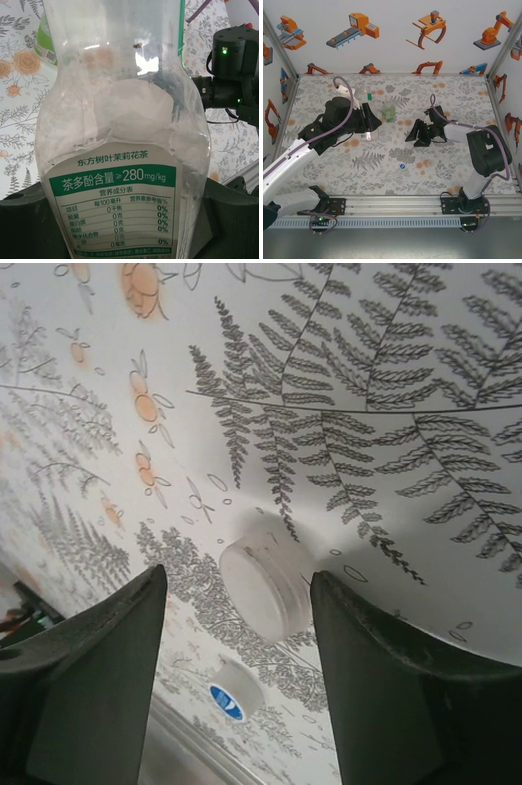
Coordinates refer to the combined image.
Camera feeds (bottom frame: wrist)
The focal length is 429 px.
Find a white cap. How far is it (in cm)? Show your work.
Location: (267, 586)
Opposite edges: (238, 539), (308, 626)
Size in the image = √((308 − 238)² + (626 − 539)²) = 112 px
True size ≈ 4.0 cm
Distance = focal length × true size / size in the image = 429 × 4.0 / 112 = 15.3 cm
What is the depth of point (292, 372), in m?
0.113
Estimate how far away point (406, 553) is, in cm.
11.9
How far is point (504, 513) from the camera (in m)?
0.095
